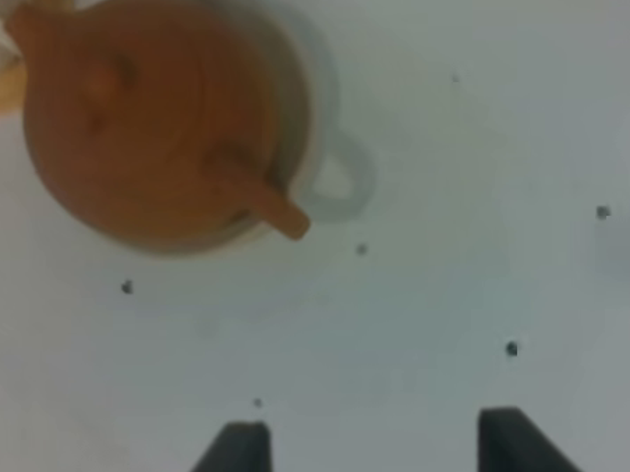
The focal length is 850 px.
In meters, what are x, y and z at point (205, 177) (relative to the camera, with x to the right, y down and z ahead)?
(-0.036, -0.019, 0.281)

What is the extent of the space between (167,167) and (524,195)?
13.1 centimetres

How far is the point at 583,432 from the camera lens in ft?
0.99

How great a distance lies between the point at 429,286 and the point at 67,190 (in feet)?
0.44

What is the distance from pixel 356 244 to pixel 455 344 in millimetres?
53

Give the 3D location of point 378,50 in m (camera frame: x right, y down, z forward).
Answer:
(0.025, -0.073, 0.332)

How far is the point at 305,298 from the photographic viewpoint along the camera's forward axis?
1.074 ft

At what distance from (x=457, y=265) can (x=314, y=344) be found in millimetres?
62

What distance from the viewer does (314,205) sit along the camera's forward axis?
0.33 metres

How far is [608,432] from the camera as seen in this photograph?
0.982 feet

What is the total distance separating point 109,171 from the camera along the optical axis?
0.919ft

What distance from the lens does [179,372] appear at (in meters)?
0.34

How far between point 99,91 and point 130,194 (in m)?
0.03

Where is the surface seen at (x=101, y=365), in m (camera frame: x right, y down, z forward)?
(-0.085, 0.052, 0.342)

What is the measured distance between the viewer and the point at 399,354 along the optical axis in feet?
1.04

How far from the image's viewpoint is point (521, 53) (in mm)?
320

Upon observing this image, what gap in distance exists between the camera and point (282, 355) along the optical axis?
32.7 centimetres

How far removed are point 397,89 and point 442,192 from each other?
0.145ft
